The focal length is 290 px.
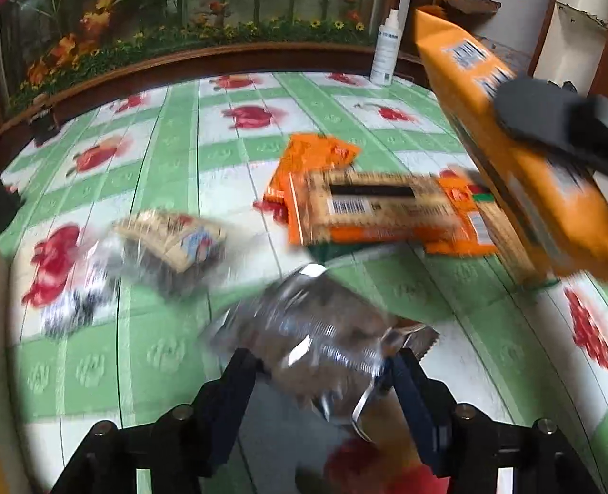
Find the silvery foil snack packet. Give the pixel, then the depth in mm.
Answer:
[312, 333], 118 mm

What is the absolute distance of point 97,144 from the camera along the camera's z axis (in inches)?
12.37

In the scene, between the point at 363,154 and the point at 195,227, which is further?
the point at 363,154

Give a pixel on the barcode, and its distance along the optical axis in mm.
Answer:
(347,206), 179 mm

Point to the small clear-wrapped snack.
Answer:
(169,243)

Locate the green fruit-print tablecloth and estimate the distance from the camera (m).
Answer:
(169, 352), 0.138 m

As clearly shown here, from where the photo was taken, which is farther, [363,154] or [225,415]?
[363,154]

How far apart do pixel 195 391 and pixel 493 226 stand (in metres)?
0.245

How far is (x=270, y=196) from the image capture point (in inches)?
8.80

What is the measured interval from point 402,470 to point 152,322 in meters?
0.155

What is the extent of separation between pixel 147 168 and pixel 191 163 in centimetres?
4.9

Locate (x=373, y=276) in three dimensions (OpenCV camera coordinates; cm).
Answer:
(4.4, 1.9, 18.2)

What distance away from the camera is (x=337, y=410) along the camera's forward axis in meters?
0.101

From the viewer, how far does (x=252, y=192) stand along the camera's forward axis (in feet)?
0.768

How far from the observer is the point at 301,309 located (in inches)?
5.02

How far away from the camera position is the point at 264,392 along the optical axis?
12.9 centimetres

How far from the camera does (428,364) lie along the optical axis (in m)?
0.142

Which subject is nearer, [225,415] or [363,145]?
[225,415]

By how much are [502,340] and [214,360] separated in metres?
0.177

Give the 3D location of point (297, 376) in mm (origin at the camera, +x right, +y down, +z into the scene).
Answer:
(-3, 51, 109)

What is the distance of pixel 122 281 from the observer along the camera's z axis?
6.62 inches
